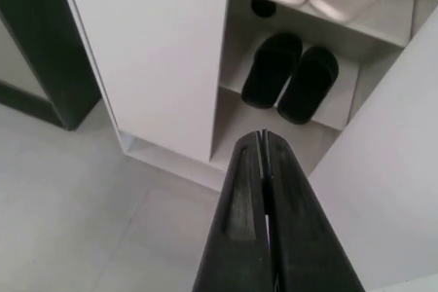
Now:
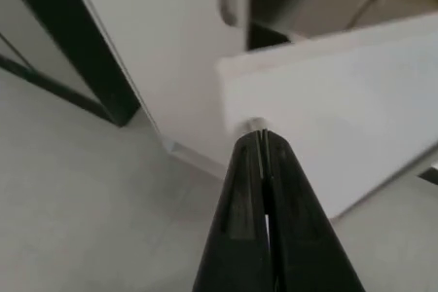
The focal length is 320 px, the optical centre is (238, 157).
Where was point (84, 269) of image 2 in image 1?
[27, 286]
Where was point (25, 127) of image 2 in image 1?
out of view
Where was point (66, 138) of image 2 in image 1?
[6, 145]
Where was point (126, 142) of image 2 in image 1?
[77, 146]
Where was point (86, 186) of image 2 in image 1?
[30, 194]
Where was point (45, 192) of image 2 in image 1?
out of view
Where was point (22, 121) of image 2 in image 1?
out of view
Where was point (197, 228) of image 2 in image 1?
[158, 229]
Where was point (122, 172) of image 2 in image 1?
[73, 177]
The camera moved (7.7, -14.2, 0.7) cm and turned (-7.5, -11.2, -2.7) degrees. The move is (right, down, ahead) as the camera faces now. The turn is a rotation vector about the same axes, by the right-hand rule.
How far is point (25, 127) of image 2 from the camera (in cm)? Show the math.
In image 1: out of view, so can't triangulate
Depth by eye ≈ 113.2 cm
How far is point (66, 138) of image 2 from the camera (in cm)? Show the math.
In image 1: (6, 145)
Lens distortion: small
With the camera's turn undone = (6, 145) rotated by (7.5, 11.2, 2.7) degrees = (90, 98)
Disparity in y = 98 - 138 = -40 px
Pixels from centre = 98 - 157 = -59 px
Depth = (focal length * move down - pixels from centre * move ahead) / disparity = (320 * (-14.2) - (-59) * 0.7) / (-40) = (-4544 - (-41.3)) / (-40) = -4502.7 / (-40) = 112.6 cm
